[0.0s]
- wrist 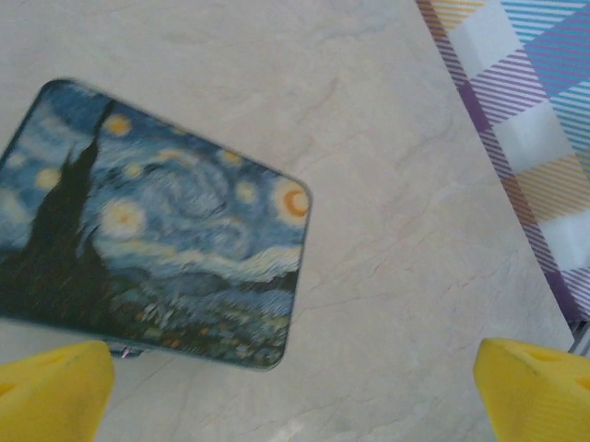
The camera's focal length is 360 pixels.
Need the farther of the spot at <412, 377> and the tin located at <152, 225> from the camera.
spot at <412, 377>
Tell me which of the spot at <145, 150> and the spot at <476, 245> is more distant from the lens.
spot at <476, 245>
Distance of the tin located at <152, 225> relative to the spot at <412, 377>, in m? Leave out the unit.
0.299
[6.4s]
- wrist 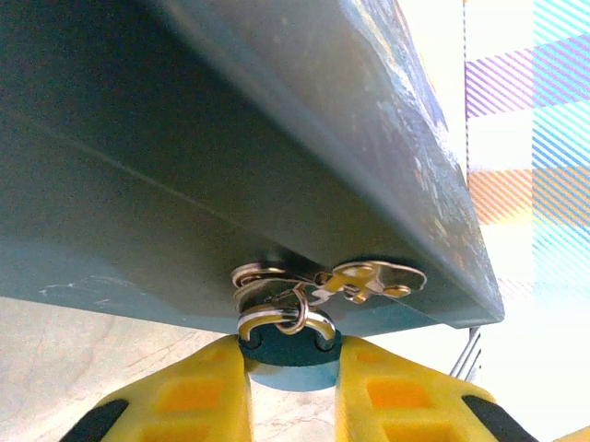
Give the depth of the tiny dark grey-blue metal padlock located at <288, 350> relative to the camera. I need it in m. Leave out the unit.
0.084
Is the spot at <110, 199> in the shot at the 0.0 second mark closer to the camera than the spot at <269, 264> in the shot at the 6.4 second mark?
No.
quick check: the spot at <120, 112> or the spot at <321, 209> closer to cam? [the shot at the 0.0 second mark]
spot at <120, 112>
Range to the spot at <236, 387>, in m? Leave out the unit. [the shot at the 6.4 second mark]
0.067
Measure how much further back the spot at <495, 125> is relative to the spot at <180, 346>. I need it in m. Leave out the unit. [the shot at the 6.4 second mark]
0.407
